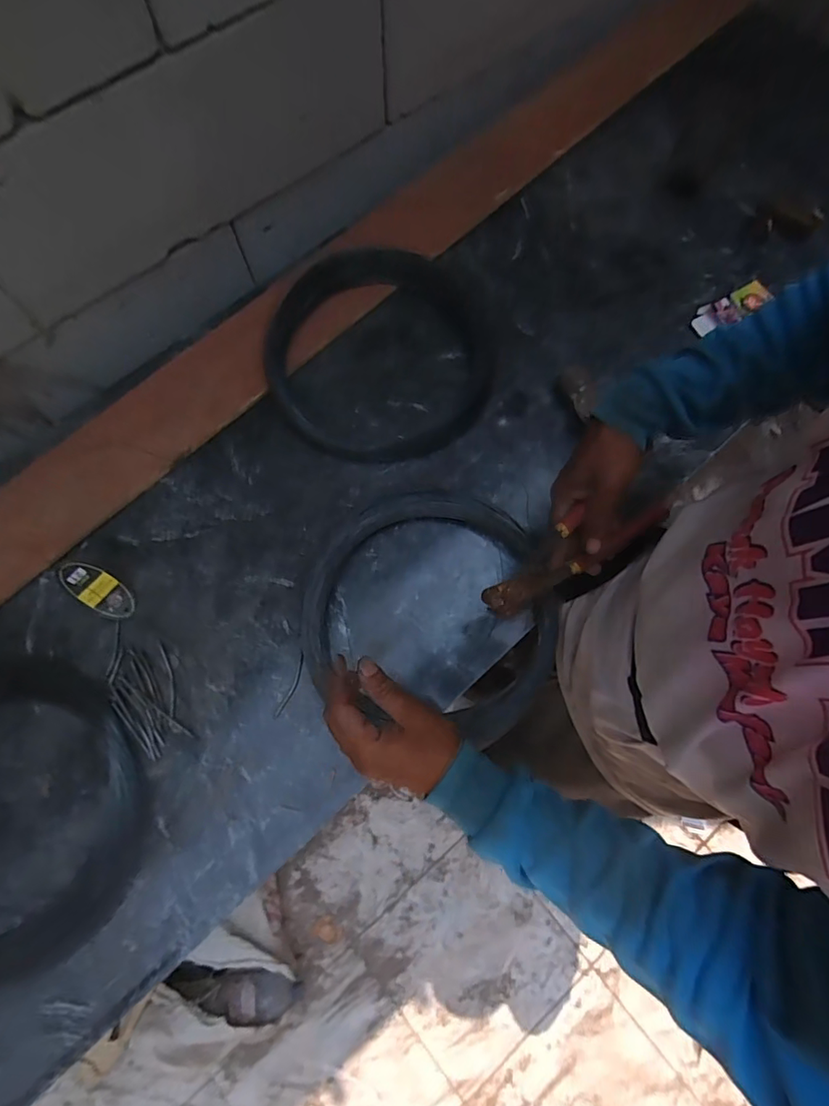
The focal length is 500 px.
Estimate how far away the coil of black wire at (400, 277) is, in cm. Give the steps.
Edge pixels: (262, 356), (495, 356)
Real span ≈ 30.5 cm
Apparent span = 495 - 262 = 233 px
Depth = focal length · real span / apparent span = 500 · 30.5 / 233 = 65.5 cm
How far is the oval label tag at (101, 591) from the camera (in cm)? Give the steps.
Edge pixels: (61, 568), (132, 613)
Real span ≈ 9.9 cm
Apparent span = √((132 - 61)² + (613 - 568)²) = 84 px
Depth = focal length · real span / apparent span = 500 · 9.9 / 84 = 58.9 cm
